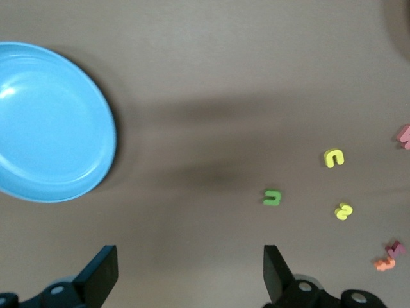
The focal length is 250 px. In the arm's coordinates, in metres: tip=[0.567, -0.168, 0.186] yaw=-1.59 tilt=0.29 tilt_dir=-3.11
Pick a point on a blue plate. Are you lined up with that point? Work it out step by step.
Blue plate: at (45, 122)
Going straight down, the gripper lands at: (196, 151)
Gap right in the picture ≈ -0.193 m
Gap up in the picture ≈ 0.047 m
Picture right, in the arm's axes = (cos(yaw), sin(yaw)) = (cos(-1.59), sin(-1.59)) = (-0.019, -1.000)
Picture up, in the arm's axes = (-sin(yaw), cos(yaw)) = (1.000, -0.019)
Move = gap right · picture right + gap up · picture up = -0.193 · (-0.019, -1.000) + 0.047 · (1.000, -0.019) = (0.051, 0.192) m
Target = tip + move = (0.567, -0.168) + (0.051, 0.192) = (0.618, 0.024) m
Length of the move = √(0.051² + 0.192²) = 0.199 m
Lined up (within 0.02 m)? 0.199 ≥ 0.02, so no
